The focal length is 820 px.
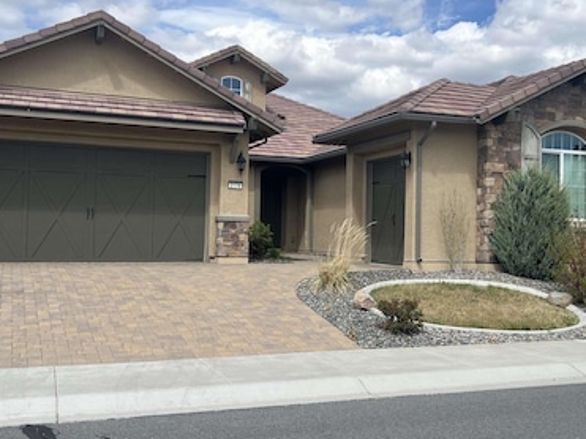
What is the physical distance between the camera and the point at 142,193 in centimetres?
1810

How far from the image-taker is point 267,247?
69.4 feet

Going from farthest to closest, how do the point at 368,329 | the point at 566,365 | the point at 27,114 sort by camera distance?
the point at 27,114 → the point at 368,329 → the point at 566,365

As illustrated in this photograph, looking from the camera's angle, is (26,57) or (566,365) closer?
(566,365)

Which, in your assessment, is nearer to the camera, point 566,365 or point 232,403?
point 232,403

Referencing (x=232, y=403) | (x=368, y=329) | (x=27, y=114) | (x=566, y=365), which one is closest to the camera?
(x=232, y=403)

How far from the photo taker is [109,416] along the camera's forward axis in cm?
757

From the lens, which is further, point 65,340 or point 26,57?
point 26,57

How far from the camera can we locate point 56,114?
645 inches

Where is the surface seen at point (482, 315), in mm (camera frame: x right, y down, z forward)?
(3006, 1520, 12795)

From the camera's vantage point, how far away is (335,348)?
421 inches

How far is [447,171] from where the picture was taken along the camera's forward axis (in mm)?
17462

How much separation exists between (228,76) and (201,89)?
8056 millimetres

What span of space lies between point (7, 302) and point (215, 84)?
7.55m

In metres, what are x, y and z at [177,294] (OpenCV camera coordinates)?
(-1.85, 1.21, 13.51)

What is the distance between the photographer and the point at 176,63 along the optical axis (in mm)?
17790

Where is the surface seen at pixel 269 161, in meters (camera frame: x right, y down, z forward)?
(-0.67, -1.68, 23.88)

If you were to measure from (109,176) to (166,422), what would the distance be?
11223 mm

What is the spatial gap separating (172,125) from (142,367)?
868cm

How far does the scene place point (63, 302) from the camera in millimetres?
12475

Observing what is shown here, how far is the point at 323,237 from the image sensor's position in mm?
23492

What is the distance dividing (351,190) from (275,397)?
12745 millimetres

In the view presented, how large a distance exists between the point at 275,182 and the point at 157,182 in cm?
841
